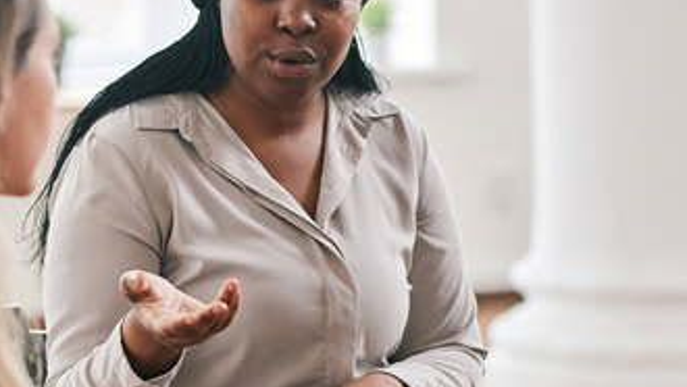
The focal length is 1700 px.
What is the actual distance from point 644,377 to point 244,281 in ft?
7.81

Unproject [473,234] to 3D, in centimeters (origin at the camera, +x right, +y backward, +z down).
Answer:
(52, -680, 16)

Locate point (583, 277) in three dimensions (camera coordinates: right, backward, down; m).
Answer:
(0.62, -4.41, 0.22)

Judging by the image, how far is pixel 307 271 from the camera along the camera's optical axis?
2119mm

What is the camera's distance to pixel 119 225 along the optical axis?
6.67ft

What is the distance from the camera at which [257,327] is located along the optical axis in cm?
208

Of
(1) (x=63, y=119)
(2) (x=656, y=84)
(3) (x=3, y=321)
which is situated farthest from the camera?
(1) (x=63, y=119)

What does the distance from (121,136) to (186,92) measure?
141 mm

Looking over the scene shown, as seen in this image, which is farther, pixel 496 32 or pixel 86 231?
pixel 496 32

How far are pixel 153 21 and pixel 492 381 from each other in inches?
108

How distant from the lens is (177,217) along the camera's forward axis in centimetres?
207

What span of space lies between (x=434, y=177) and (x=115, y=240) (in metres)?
0.51

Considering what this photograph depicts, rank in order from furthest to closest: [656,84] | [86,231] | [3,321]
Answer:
1. [656,84]
2. [86,231]
3. [3,321]

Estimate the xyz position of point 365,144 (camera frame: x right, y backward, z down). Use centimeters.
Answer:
(3, -228, -7)

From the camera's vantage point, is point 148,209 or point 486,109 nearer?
point 148,209

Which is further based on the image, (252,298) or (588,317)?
(588,317)

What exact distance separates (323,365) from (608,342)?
2309 mm

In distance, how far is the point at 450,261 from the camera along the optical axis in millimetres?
2338

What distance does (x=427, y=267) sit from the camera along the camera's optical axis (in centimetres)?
232

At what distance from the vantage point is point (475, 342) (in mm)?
2332

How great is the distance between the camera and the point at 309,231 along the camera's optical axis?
2.13 meters

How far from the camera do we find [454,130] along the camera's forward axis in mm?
6764

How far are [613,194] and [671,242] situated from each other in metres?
0.19
